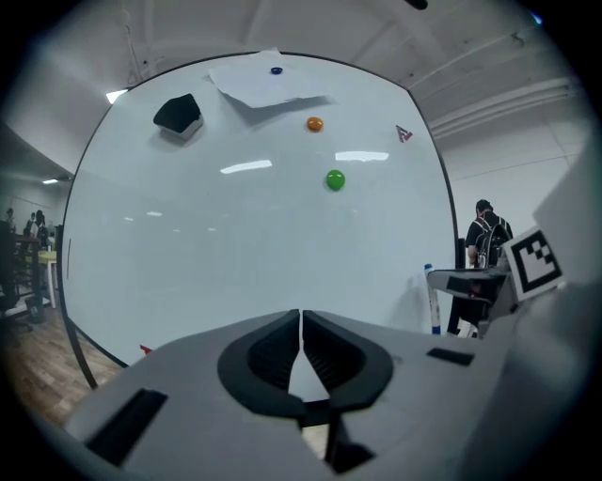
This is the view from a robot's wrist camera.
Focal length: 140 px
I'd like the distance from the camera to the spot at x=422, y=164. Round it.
about 25 cm

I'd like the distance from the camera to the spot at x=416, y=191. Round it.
about 24 cm

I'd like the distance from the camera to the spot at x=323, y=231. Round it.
about 20 cm

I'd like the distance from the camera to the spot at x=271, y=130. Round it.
about 21 cm

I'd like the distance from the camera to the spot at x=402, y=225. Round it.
about 23 cm

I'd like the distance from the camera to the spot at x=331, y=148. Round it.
about 22 cm

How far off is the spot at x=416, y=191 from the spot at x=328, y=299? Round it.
about 28 cm

